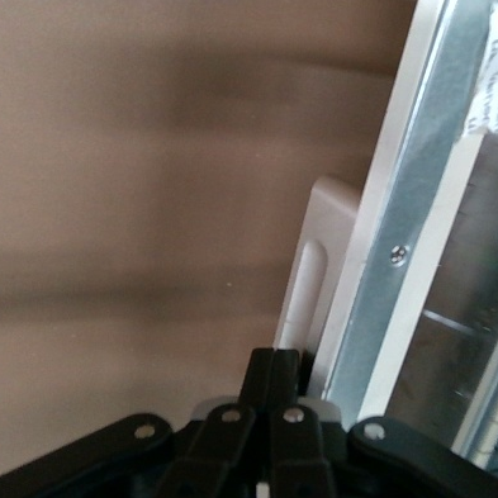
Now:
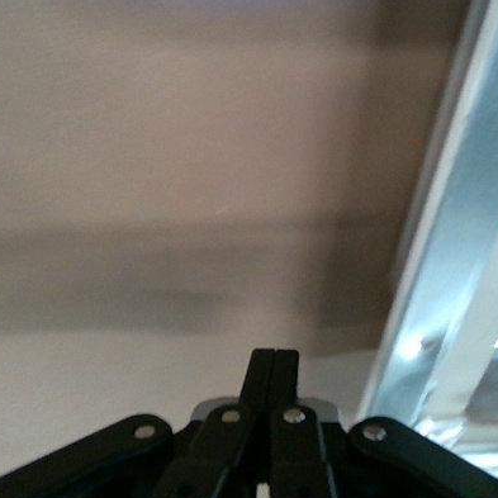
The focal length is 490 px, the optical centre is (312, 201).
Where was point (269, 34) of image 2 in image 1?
[108, 221]
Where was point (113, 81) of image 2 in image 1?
out of view
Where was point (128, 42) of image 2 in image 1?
[4, 228]
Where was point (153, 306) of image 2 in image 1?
[6, 424]
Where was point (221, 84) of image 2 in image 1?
[72, 253]
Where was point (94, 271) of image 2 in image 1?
out of view
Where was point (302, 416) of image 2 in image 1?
on the gripper
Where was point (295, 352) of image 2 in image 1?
on the gripper
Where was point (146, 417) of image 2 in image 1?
on the gripper
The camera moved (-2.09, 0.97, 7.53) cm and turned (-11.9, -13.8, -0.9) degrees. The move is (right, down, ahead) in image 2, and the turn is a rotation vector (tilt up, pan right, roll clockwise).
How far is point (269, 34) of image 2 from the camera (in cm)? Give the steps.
Match in image 1: (108, 221)
Lens distortion: small
Corrected for the turn = (108, 221) rotated by (11.9, 13.8, 0.9) degrees = (235, 118)
Parallax in y = 118 - 34 = 84 px
Pixels from centre = 118 - 201 = -83 px
Depth = (focal length · move down - pixels from centre · move ahead) / parallax = (490 · 0.97 - (-83) · 7.53) / 84 = (475.3 - (-624.99)) / 84 = 1100.29 / 84 = 13.1 cm
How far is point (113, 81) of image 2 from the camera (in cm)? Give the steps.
Match in image 1: out of view, so can't triangulate
Depth ≈ 12.9 cm
